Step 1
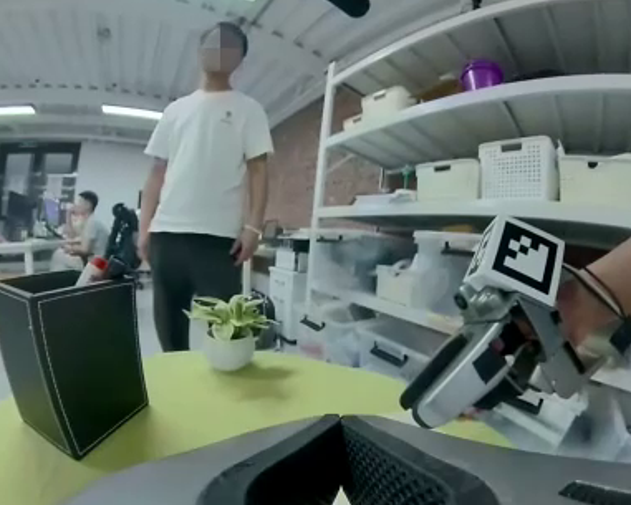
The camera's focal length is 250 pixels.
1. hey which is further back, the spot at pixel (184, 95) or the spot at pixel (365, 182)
spot at pixel (184, 95)
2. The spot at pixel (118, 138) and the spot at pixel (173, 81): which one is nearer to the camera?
spot at pixel (173, 81)
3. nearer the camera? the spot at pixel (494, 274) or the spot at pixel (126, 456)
spot at pixel (126, 456)
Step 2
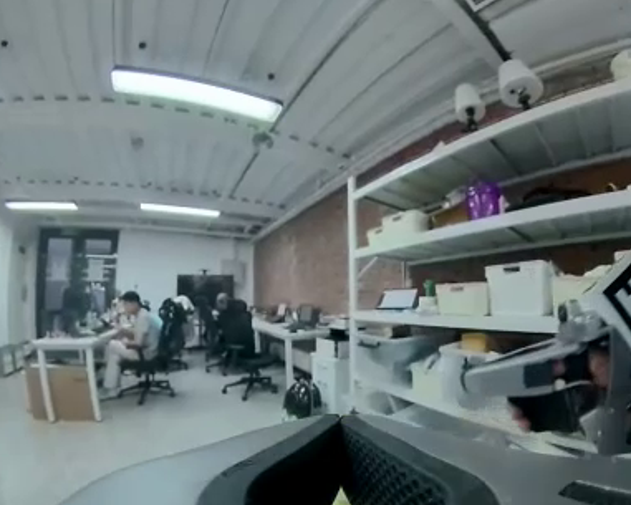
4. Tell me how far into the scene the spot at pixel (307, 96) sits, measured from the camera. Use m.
2.12
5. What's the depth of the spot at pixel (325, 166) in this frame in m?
3.25
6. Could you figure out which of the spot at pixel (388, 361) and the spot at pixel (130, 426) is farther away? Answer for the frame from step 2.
spot at pixel (130, 426)
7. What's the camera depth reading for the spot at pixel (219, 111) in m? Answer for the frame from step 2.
1.74
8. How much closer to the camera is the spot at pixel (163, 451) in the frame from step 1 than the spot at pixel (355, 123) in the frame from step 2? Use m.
2.36
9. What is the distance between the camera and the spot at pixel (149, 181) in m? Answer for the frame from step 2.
3.00
